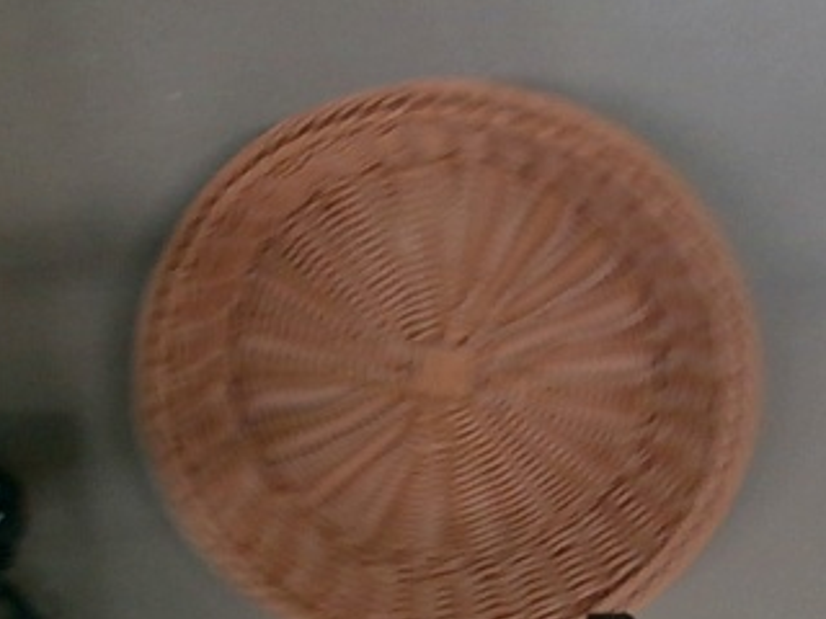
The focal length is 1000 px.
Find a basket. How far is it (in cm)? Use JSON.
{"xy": [450, 367], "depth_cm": 51.3}
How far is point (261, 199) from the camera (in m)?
0.472
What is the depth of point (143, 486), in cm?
55.0
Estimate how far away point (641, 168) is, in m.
0.442
